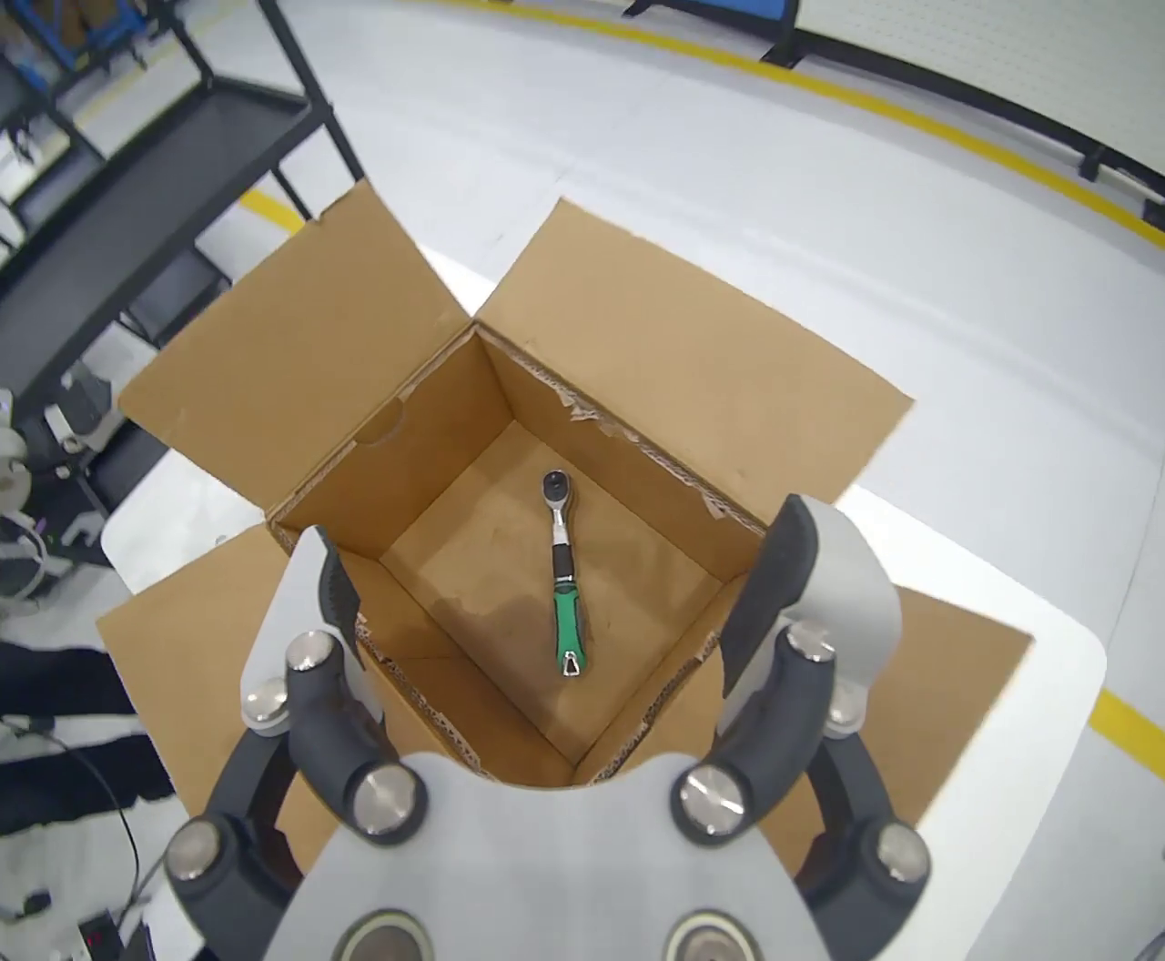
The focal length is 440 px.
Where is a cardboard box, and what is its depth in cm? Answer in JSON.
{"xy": [338, 389], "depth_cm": 33.8}
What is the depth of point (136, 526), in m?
0.518
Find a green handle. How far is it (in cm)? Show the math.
Position in the image: (568, 619)
Endpoints: (566, 582), (572, 675)
Size in pixels = sqrt((572 - 566)^2 + (675 - 582)^2) = 93 px
Actual size: about 8.2 cm
Distance = focal length * actual size / size in pixels = 440 * 8.2 / 93 = 38.8 cm
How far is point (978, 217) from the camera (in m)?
1.319
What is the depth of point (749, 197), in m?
1.435
